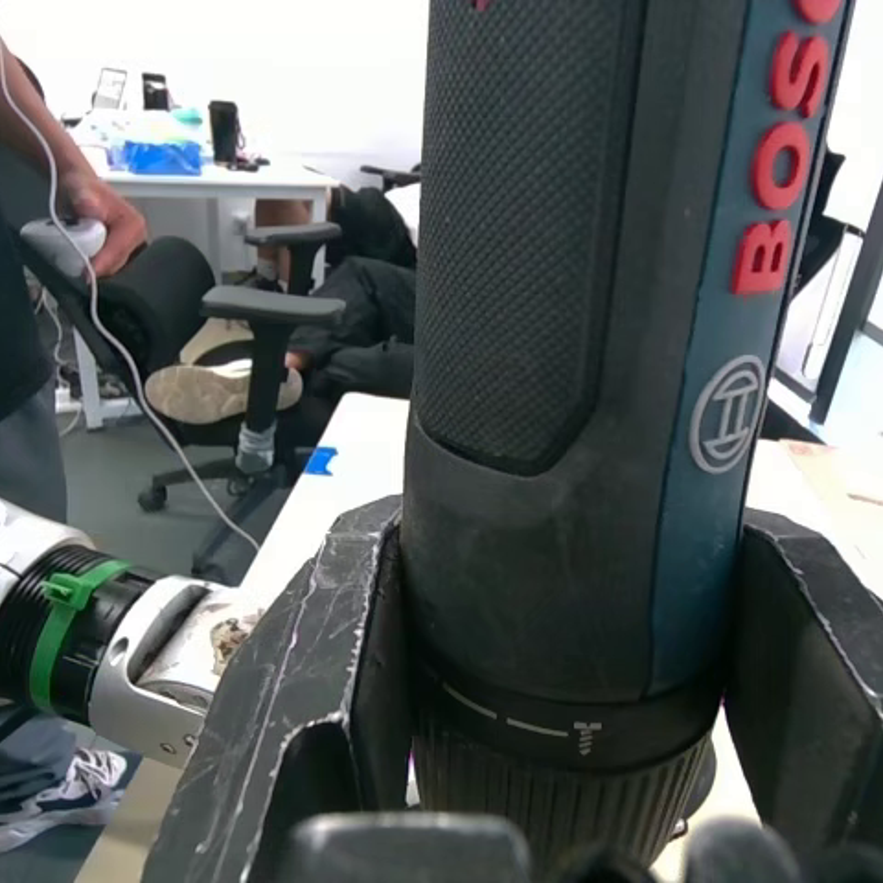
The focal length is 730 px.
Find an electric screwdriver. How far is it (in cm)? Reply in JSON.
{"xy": [620, 157], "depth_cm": 5.5}
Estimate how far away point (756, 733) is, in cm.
7.5
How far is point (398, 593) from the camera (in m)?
0.079
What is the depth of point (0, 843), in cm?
95.6
